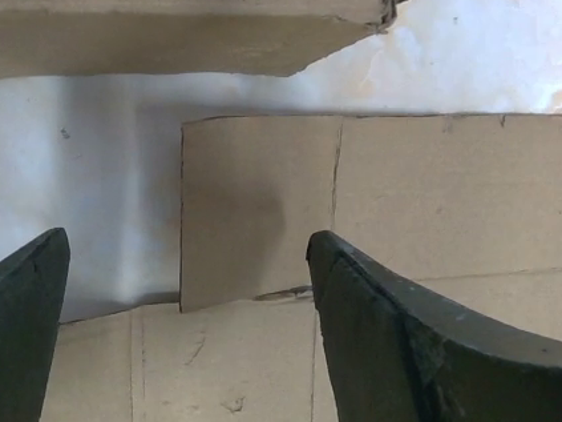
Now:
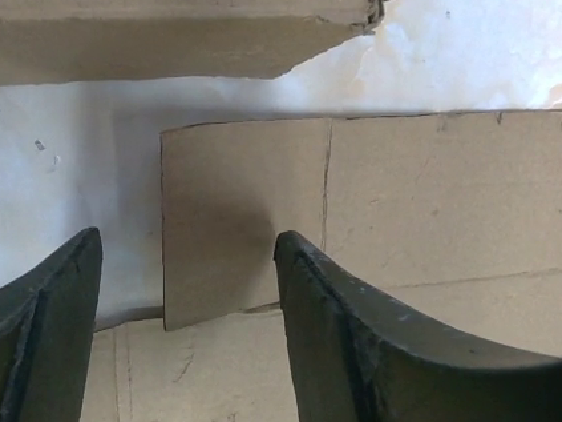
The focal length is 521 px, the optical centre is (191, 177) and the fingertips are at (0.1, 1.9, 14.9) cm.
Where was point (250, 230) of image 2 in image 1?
[262, 220]
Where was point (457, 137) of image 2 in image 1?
[462, 138]
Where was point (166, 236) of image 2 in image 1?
[184, 223]
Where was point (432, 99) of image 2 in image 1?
[438, 100]
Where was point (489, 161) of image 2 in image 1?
[492, 162]
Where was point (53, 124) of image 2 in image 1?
[80, 114]
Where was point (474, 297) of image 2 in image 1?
[475, 293]
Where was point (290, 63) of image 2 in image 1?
[305, 61]
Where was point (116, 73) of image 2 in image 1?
[142, 67]
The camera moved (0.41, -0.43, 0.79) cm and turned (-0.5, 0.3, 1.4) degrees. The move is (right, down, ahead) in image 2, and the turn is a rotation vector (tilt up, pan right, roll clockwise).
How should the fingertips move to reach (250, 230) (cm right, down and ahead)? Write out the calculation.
Same point in image 1: (262, 220)
Lens distortion: small
Corrected for the turn = (262, 220) rotated by (0.5, -0.3, -1.4) degrees = (260, 214)
Disparity in y = 214 − 230 = -16 px
Pixels from centre = 214 − 177 = 37 px
Depth = (focal length × move down − pixels from centre × move ahead) / disparity = (521 × (-0.43) − 37 × 0.79) / (-16) = (-224.03 − 29.23) / (-16) = -253.26 / (-16) = 15.8 cm
Right of the camera = (x − centre x) × depth / focal length = (250 − 191) × 15.8 / 521 = 1.8 cm
Down from the camera = (y − centre y) × depth / focal length = (230 − 177) × 15.8 / 521 = 1.6 cm
From the fingertips = (right, down, depth) − fingertips = (1.8, 1.6, 15.8) − (0.1, 1.9, 14.9) = (1.7, -0.3, 0.9) cm
Is that point where the fingertips would close? maybe
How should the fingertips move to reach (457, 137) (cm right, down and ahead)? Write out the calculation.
Same point in image 1: (462, 138)
Lens distortion: small
Corrected for the turn = (462, 138) rotated by (0.5, -0.3, -1.4) degrees = (458, 127)
Disparity in y = 127 − 137 = -10 px
Pixels from centre = 127 − 177 = -50 px
Depth = (focal length × move down − pixels from centre × move ahead) / disparity = (521 × (-0.43) − (-50) × 0.79) / (-10) = (-224.03 − (-39.5)) / (-10) = -184.53 / (-10) = 18.5 cm
Right of the camera = (x − centre x) × depth / focal length = (457 − 191) × 18.5 / 521 = 9.4 cm
Down from the camera = (y − centre y) × depth / focal length = (137 − 177) × 18.5 / 521 = -1.4 cm
From the fingertips = (right, down, depth) − fingertips = (9.4, -1.4, 18.5) − (0.1, 1.9, 14.9) = (9.3, -3.3, 3.6) cm
Is that point where the fingertips would close? no
